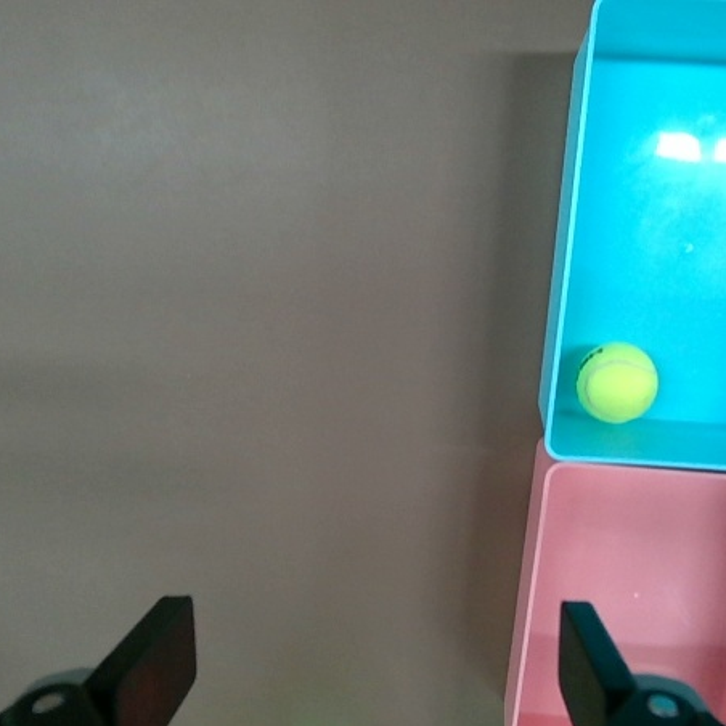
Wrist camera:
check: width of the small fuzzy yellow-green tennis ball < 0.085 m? yes
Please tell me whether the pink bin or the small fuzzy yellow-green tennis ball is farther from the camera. pink bin
